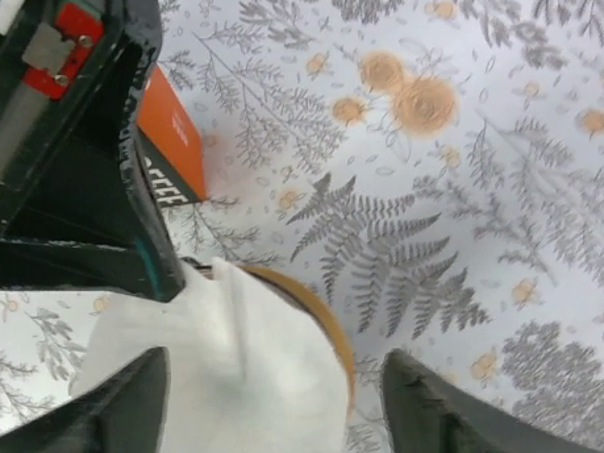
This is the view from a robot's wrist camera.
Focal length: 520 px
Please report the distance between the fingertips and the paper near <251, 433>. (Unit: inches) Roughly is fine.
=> 3
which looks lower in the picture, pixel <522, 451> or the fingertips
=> pixel <522, 451>
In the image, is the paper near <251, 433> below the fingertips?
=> yes
